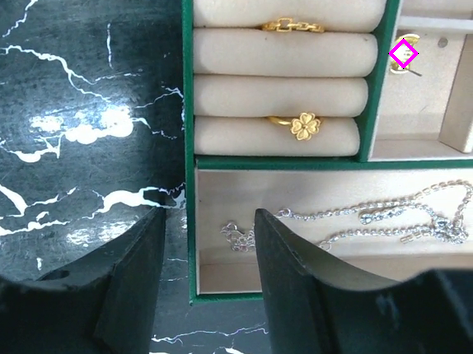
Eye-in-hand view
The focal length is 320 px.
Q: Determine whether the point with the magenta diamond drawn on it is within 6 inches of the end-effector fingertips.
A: Yes
